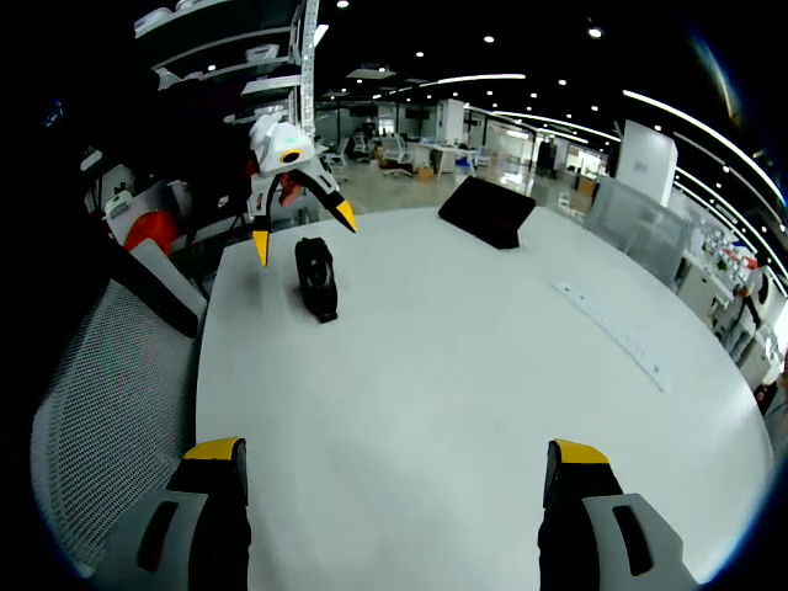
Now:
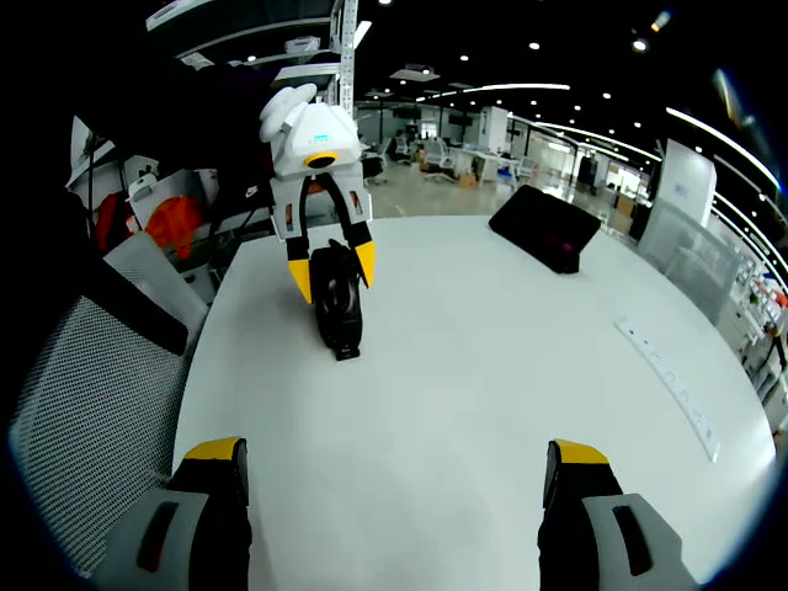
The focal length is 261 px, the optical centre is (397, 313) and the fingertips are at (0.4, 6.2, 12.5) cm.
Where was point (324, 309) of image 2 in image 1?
[308, 284]
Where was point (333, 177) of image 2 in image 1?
[305, 173]
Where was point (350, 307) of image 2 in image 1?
[327, 281]
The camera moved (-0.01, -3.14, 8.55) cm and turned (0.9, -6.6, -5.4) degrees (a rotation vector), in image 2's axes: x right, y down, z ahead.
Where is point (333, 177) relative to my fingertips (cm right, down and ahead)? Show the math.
In image 1: (305, 173)
Lens distortion: too large to triangulate
Estimated depth: about 22.1 cm
Right of the camera: about -6.1 cm
Down from the camera: about -13.0 cm
From the fingertips = (right, down, depth) - fingertips = (-6.1, -13.0, 22.1) - (0.4, 6.2, 12.5) = (-6.5, -19.2, 9.6) cm
Is that point where the fingertips would close? no
